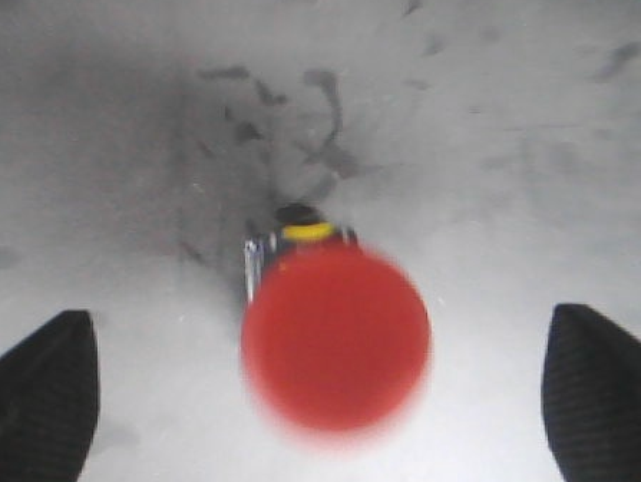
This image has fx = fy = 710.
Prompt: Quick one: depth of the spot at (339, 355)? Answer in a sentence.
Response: The spot at (339, 355) has a depth from the camera of 14.1 cm.

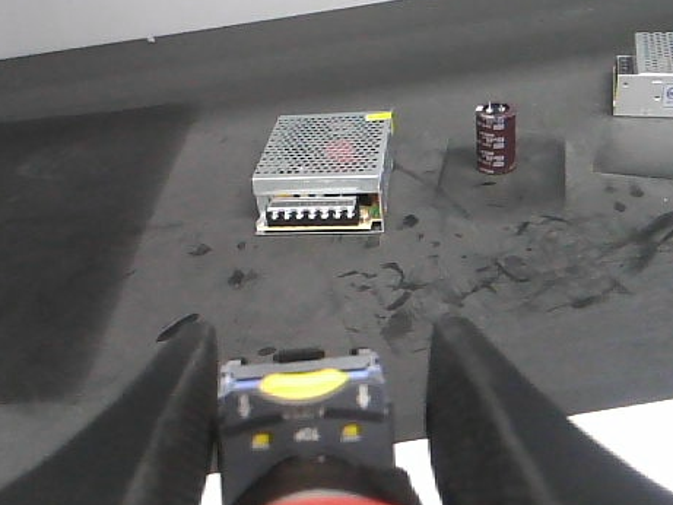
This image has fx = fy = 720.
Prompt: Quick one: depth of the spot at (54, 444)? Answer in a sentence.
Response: The spot at (54, 444) has a depth from the camera of 40.4 cm.

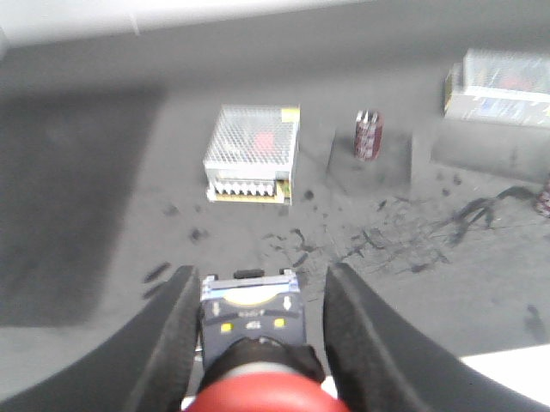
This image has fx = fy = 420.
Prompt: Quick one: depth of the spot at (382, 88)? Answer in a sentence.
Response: The spot at (382, 88) has a depth from the camera of 62.3 cm.

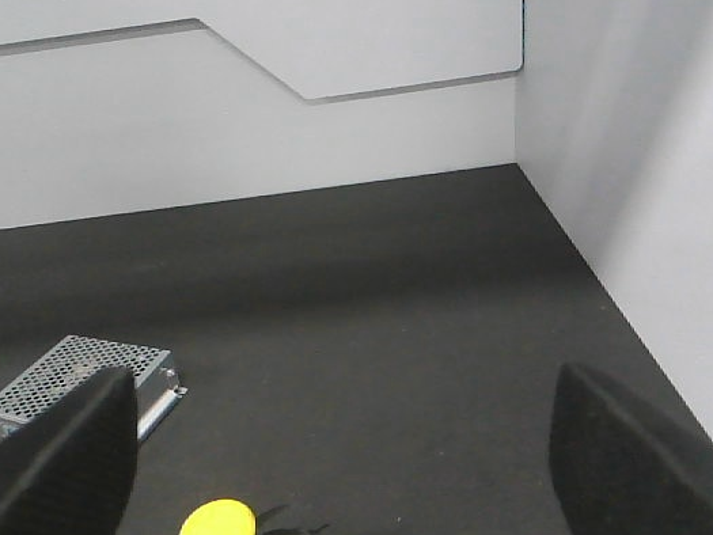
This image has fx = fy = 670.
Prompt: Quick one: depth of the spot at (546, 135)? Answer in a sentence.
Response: The spot at (546, 135) has a depth from the camera of 73.6 cm.

